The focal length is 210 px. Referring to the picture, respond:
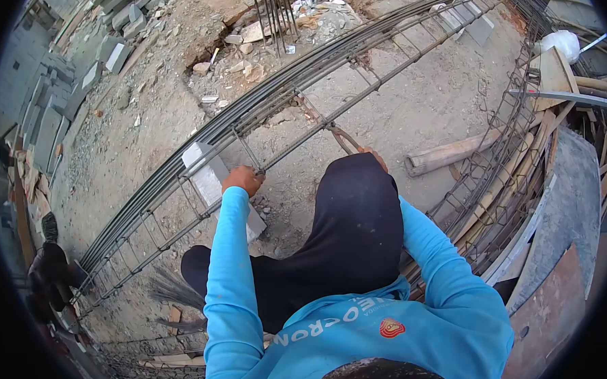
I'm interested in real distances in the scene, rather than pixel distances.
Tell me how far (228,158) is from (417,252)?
71.2 centimetres

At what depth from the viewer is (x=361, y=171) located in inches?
10.96

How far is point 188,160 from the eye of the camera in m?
0.574

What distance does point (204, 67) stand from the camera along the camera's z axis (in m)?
0.820

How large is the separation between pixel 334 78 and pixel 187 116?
2.147 ft

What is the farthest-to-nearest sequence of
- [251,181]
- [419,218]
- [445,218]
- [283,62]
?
[283,62], [445,218], [251,181], [419,218]

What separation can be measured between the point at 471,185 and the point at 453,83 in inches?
20.07

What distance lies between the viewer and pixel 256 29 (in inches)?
33.66

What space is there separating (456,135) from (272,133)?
2.670ft

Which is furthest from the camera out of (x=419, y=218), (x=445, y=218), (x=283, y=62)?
(x=283, y=62)

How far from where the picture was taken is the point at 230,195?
45.2cm

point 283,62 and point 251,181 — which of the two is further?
point 283,62

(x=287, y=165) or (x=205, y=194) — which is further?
(x=287, y=165)

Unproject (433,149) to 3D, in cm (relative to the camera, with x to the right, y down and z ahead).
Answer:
(48.6, -13.1, 66.3)

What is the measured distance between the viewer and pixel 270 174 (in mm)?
775

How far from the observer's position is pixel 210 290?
32.1cm

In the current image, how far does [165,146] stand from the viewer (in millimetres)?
776

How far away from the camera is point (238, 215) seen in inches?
16.91

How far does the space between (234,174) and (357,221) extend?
34.8cm

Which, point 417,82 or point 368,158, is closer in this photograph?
point 368,158

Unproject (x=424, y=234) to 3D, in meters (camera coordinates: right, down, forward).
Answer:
(0.261, 0.108, 0.396)

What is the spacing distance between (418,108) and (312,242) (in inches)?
29.40

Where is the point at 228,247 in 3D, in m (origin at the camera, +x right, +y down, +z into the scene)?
(-0.142, 0.117, 0.376)
